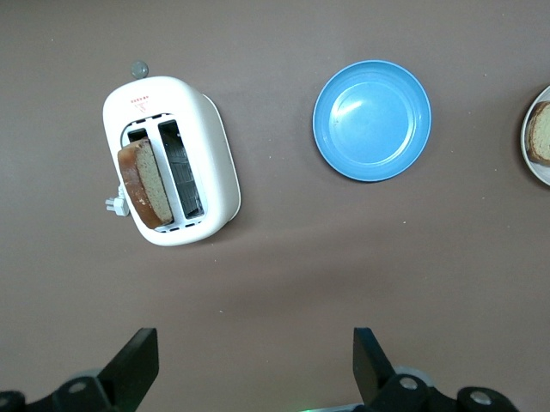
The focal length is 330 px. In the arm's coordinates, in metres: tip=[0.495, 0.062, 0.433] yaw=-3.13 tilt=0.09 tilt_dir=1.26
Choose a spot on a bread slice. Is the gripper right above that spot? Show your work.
Bread slice: at (140, 173)
Going straight down, the gripper lands at: (279, 201)
Error right in the image ≈ -0.149 m
Error up in the image ≈ 0.068 m
Image right, in the arm's axes = (cos(yaw), sin(yaw)) = (cos(-3.13), sin(-3.13)) = (-1.000, -0.012)
Image up, in the arm's axes = (-sin(yaw), cos(yaw)) = (0.012, -1.000)
Move = error right · image right + error up · image up = -0.149 · (-1.000, -0.012) + 0.068 · (0.012, -1.000) = (0.150, -0.066) m
Goal = tip + move = (0.495, 0.062) + (0.150, -0.066) = (0.645, -0.004) m
Length of the move = √(0.150² + (-0.066)²) = 0.164 m
Lined up (within 0.02 m)? 0.164 ≥ 0.02, so no
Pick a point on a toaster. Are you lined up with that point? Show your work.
Toaster: at (159, 109)
Going straight down, the gripper lands at: (279, 201)
Error right in the image ≈ -0.145 m
Error up in the image ≈ 0.146 m
Image right, in the arm's axes = (cos(yaw), sin(yaw)) = (cos(-3.13), sin(-3.13)) = (-1.000, -0.012)
Image up, in the arm's axes = (-sin(yaw), cos(yaw)) = (0.012, -1.000)
Move = error right · image right + error up · image up = -0.145 · (-1.000, -0.012) + 0.146 · (0.012, -1.000) = (0.147, -0.144) m
Goal = tip + move = (0.495, 0.062) + (0.147, -0.144) = (0.642, -0.082) m
Length of the move = √(0.147² + (-0.144)²) = 0.206 m
Lined up (within 0.02 m)? 0.206 ≥ 0.02, so no
